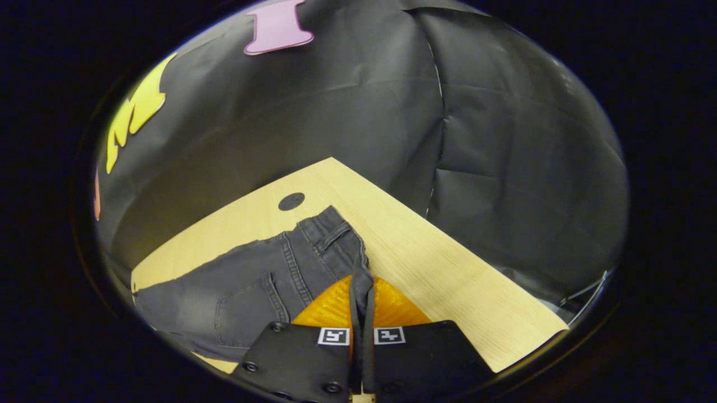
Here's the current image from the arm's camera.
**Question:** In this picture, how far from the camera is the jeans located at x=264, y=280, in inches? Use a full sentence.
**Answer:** The jeans located at x=264, y=280 lies at roughly 6.4 in from the camera.

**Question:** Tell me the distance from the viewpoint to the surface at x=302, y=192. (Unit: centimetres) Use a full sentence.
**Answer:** Along the camera's viewing axis, the surface at x=302, y=192 is 30.9 cm out.

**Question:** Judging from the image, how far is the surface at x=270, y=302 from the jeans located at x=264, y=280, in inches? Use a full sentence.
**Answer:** The distance separating the surface at x=270, y=302 and the jeans located at x=264, y=280 is roughly 1.3 in.

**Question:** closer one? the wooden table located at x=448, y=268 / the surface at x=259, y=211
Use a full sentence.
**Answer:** Looking at the wooden table located at x=448, y=268 and the surface at x=259, y=211, the camera sits closer to the wooden table located at x=448, y=268.

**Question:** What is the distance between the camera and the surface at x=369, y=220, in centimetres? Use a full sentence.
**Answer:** The z-distance from the camera to the surface at x=369, y=220 is 21.5 cm.

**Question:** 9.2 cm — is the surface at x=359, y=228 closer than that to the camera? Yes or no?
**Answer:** no

